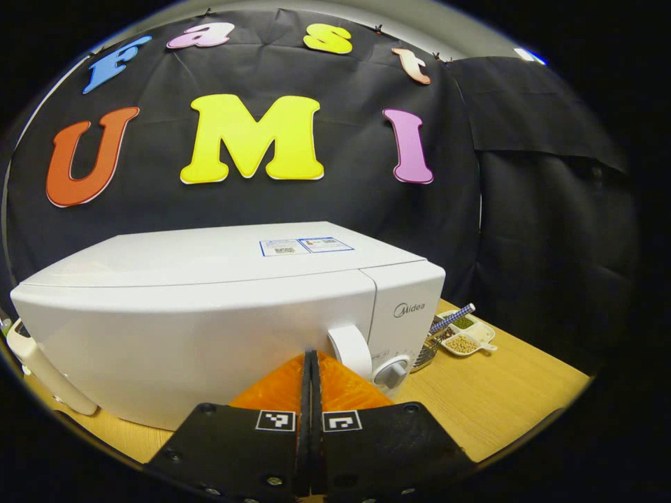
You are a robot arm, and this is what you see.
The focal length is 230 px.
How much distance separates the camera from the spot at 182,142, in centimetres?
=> 34.5 centimetres
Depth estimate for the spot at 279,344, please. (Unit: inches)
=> 4.5 inches
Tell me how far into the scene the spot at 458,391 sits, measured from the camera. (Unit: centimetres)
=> 23.5 centimetres
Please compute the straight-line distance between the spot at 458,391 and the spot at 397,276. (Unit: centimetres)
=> 28.4 centimetres
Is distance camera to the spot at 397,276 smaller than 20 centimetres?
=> yes
